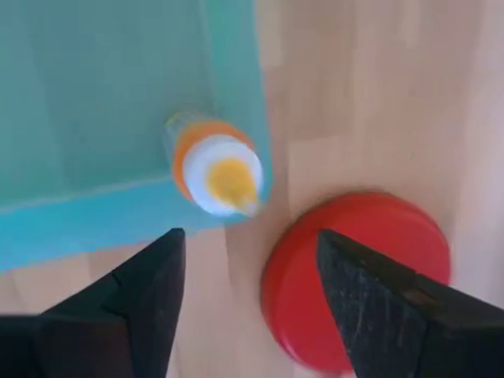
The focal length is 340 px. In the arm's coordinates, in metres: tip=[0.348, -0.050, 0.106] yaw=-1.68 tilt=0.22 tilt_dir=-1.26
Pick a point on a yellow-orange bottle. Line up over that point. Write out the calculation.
Yellow-orange bottle: pixel (215, 167)
Spot straight below the gripper: (192, 171)
Offset right in the image ≈ -0.007 m (as if seen from straight overhead; perspective puts the point's pixel right of the landing spot)
Offset up in the image ≈ 0.023 m
Image right, in the arm's axes = (cos(yaw), sin(yaw)) = (cos(-1.68), sin(-1.68)) = (-0.109, -0.994)
Image up, in the arm's axes = (-sin(yaw), cos(yaw)) = (0.994, -0.109)
Move = offset right × image right + offset up × image up = -0.007 × (-0.109, -0.994) + 0.023 × (0.994, -0.109) = (0.024, 0.004) m
New position = tip + move = (0.348, -0.050) + (0.024, 0.004) = (0.372, -0.046) m
Length of the move = √(0.024² + 0.004²) = 0.024 m
Lined up already (within 0.02 m)? 0.024 ≥ 0.02, so no
